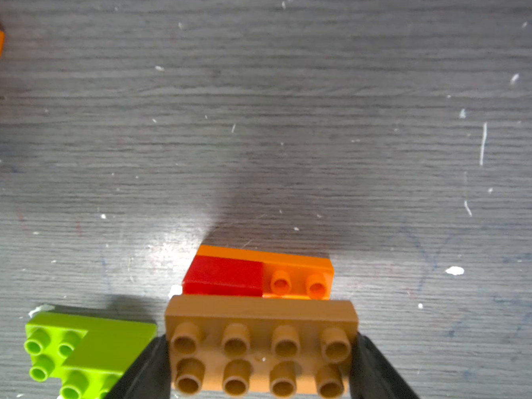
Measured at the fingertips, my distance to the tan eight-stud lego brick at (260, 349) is 9 millimetres.
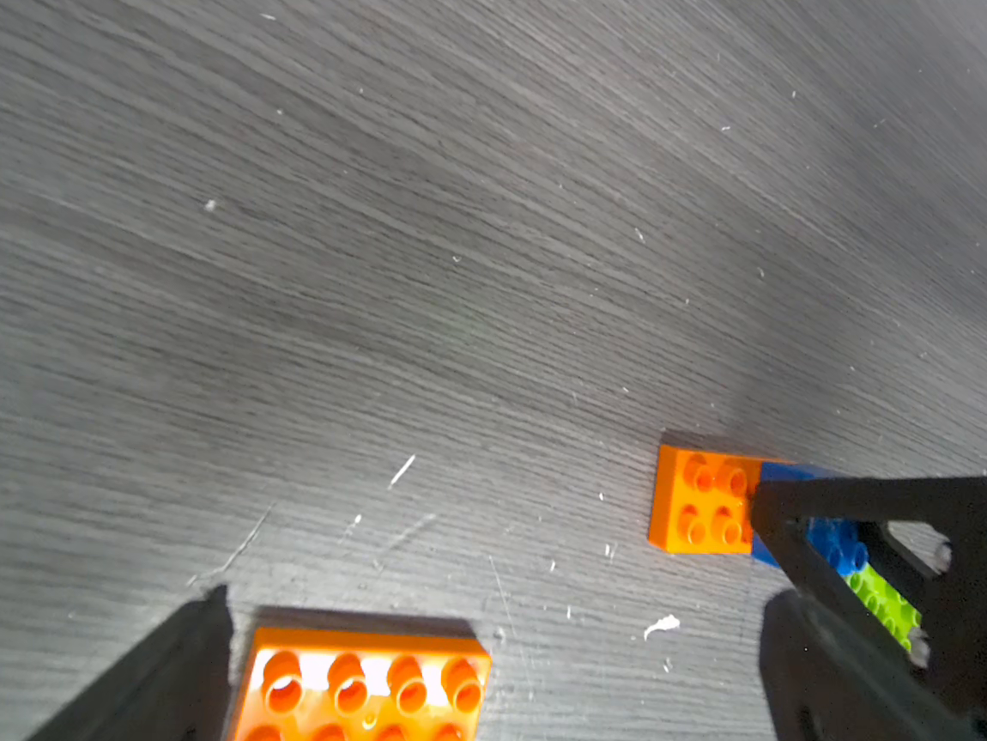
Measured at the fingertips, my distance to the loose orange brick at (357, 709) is 69 millimetres.
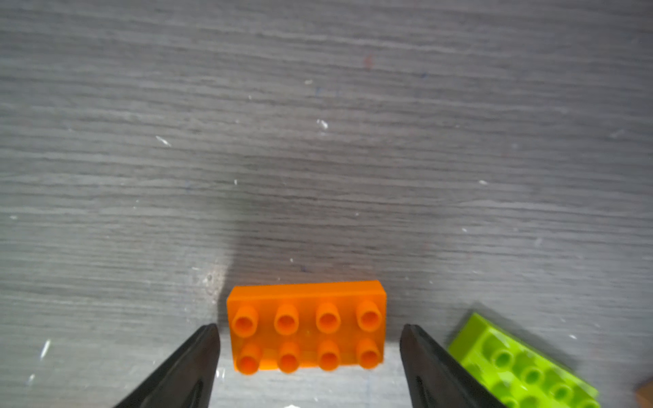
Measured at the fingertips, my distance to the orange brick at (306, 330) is 9 millimetres.
